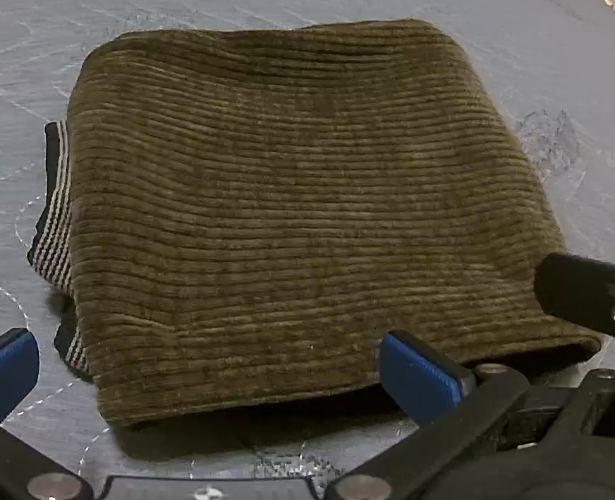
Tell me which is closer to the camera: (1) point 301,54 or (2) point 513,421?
(2) point 513,421

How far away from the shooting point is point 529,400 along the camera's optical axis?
0.302 ft

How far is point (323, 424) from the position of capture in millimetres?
224

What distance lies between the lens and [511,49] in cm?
53.8

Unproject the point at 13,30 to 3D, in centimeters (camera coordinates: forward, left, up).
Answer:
(36.5, 24.7, 18.8)

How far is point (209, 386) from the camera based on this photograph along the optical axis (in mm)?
175

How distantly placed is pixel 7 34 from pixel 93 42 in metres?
0.081

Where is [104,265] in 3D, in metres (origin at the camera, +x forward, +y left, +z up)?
(0.182, 0.074, -0.006)

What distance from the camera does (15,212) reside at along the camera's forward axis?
25.3 centimetres

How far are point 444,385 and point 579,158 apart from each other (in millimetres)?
409

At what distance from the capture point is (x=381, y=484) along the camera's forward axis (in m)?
0.066

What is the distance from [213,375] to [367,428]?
0.087 meters

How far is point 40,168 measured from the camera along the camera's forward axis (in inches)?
10.93

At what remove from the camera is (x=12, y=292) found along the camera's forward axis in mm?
224

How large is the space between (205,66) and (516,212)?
0.180 metres

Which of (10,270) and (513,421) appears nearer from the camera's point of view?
(513,421)

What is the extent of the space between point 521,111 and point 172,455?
41.9cm

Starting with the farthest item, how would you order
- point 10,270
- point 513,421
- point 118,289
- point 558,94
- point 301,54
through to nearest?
point 558,94, point 301,54, point 10,270, point 118,289, point 513,421

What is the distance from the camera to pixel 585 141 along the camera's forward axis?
0.451 meters

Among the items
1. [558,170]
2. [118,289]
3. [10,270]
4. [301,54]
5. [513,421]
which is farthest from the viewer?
[558,170]

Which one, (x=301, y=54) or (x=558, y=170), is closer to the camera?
(x=301, y=54)

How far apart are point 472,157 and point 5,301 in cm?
25.1

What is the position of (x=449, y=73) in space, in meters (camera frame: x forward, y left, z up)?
(0.292, -0.088, 0.102)
